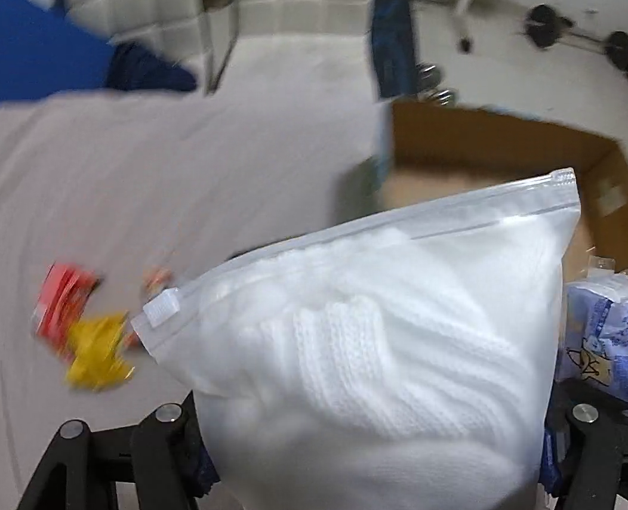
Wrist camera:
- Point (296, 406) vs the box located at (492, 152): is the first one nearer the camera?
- Yes
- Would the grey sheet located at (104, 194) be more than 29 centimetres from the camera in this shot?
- Yes
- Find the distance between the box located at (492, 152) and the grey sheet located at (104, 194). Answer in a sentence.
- They're about 51.5 centimetres apart.
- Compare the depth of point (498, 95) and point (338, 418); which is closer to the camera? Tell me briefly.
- Point (338, 418), by the look of it.
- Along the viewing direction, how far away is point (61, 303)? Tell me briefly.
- Around 35.8 centimetres.
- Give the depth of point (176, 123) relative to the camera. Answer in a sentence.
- The depth is 46.6 centimetres.
